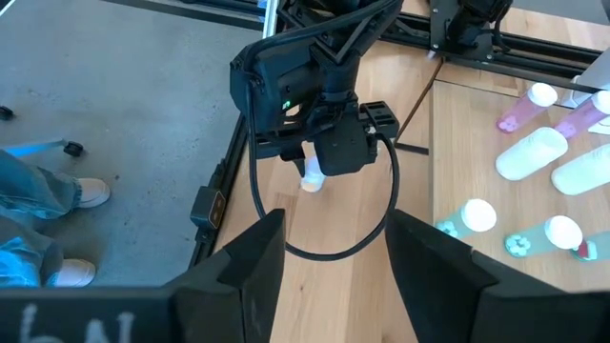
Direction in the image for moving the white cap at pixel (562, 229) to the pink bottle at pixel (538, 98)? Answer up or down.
Up.
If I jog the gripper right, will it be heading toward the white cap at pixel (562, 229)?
Yes.
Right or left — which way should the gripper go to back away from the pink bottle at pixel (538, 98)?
Left.
